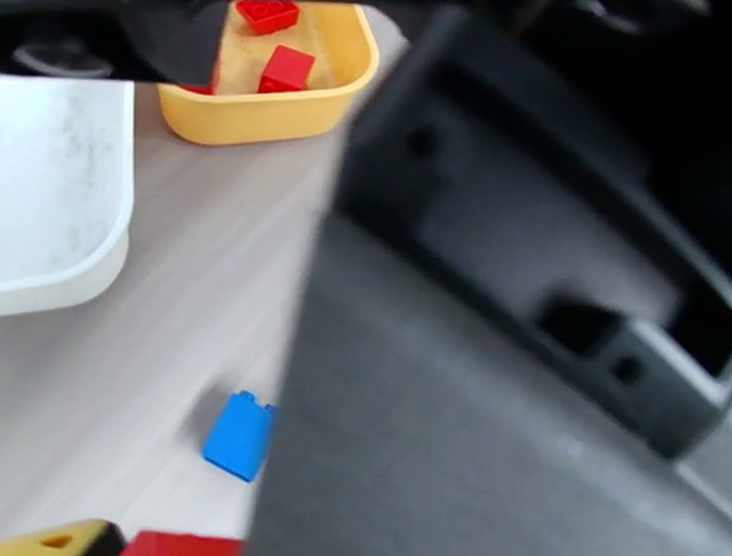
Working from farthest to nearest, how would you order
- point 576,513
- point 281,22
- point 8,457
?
1. point 281,22
2. point 8,457
3. point 576,513

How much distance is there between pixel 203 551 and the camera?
0.259ft

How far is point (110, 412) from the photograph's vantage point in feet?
0.941

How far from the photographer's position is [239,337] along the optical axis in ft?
1.081

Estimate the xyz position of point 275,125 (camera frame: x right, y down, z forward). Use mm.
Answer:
(-61, -105, 362)

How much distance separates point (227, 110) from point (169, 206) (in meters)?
0.079

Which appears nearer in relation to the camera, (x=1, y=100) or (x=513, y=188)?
(x=513, y=188)

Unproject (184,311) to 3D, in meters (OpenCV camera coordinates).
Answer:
(-0.112, 0.020, 0.326)

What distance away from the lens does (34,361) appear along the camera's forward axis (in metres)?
0.283

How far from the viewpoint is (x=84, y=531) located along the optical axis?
7.5 cm

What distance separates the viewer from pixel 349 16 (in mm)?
384

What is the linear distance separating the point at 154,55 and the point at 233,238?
0.963ft

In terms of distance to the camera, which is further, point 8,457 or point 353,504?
point 8,457

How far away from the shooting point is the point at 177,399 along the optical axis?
30.3 centimetres

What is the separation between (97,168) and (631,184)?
37.4cm

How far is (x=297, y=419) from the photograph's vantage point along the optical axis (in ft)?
0.121

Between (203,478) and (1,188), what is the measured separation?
9.67 inches

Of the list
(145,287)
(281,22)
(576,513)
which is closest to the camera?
(576,513)

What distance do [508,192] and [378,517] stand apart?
1.02 inches

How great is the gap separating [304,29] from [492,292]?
18.75 inches

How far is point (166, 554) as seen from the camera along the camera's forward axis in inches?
3.02

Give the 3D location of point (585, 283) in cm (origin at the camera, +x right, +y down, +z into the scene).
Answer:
(1.7, 0.0, 4.1)

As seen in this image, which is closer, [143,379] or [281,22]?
[143,379]
